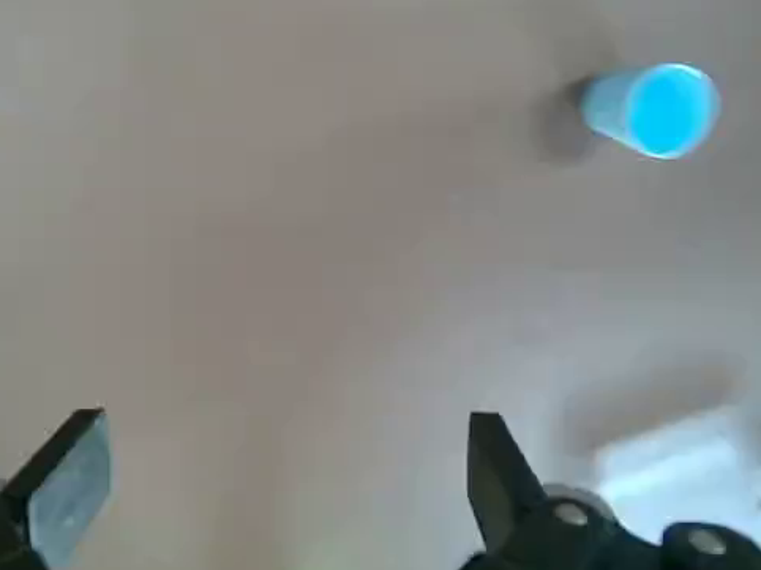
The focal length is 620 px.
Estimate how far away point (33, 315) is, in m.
0.540
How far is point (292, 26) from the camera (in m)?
0.513
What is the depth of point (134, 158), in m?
0.519
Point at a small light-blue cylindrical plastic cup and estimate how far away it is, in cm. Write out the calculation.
Location: (657, 109)
Edges: (650, 67), (650, 157)
Size in pixels = 157 - 67 = 90 px
True size ~ 7.5 cm
Distance = focal length * true size / size in pixels = 620 * 7.5 / 90 = 51.7 cm
